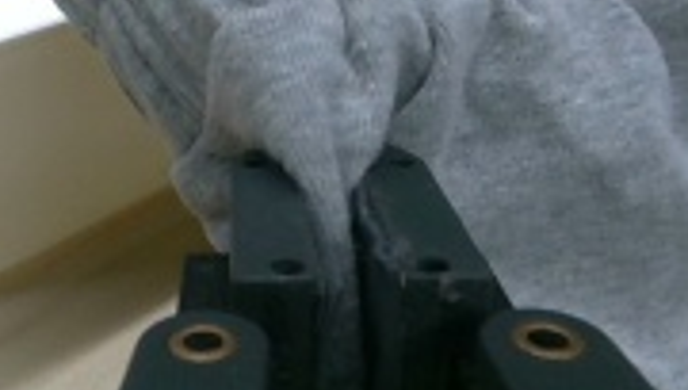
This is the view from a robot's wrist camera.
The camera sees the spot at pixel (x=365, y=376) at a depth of 9 cm.
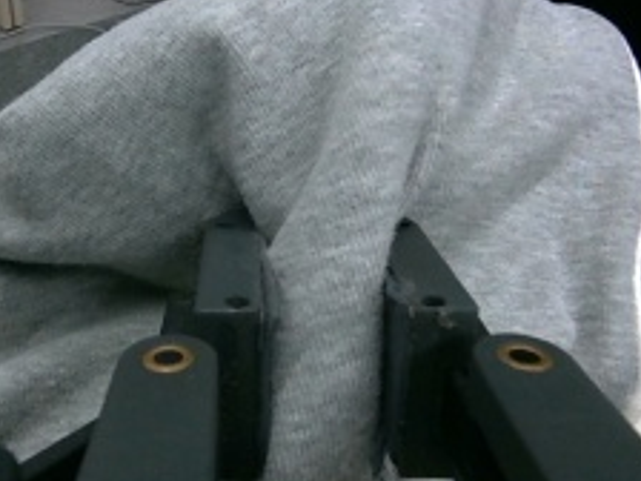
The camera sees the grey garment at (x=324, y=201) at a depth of 9 cm.
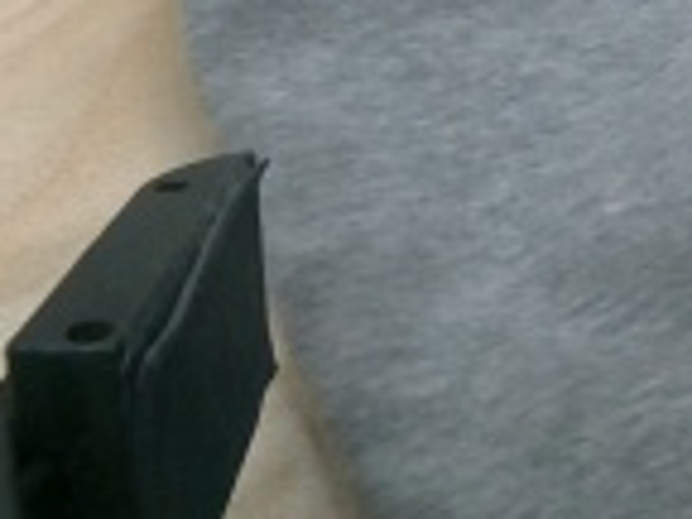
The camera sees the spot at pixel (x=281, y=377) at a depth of 13 cm.
